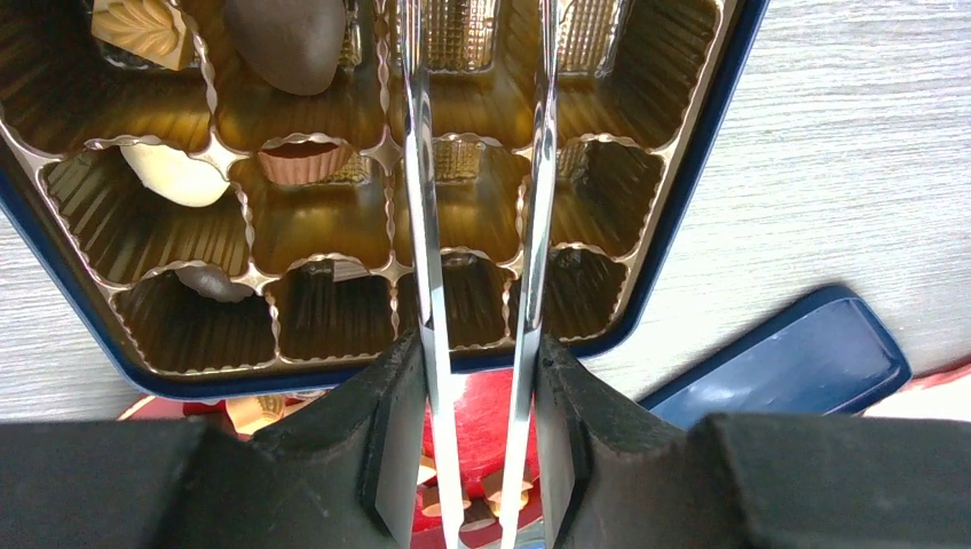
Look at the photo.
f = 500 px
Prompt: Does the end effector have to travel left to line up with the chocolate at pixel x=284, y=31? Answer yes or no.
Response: yes

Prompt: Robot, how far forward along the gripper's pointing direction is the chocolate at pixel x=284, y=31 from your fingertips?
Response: About 5.1 centimeters, forward only.

